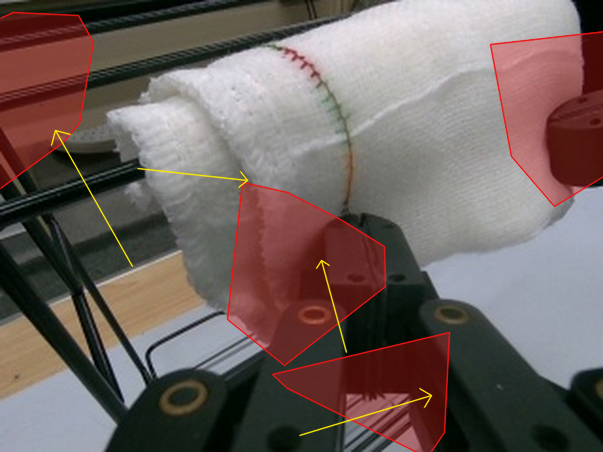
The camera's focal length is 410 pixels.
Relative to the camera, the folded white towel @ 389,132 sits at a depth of 9.7 cm.
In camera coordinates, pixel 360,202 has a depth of 9.9 cm.
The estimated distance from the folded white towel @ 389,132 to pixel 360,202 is 1.8 cm.
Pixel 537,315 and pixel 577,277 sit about 7.4 cm from each other.
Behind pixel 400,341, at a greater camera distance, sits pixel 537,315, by 28.9 cm.
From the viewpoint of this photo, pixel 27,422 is 30.8 cm away.
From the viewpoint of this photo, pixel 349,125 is 10.3 cm away.
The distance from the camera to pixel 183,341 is 35.7 cm.
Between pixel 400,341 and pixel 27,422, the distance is 34.3 cm.
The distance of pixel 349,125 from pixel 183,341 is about 30.5 cm.
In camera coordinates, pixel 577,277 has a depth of 39.7 cm.
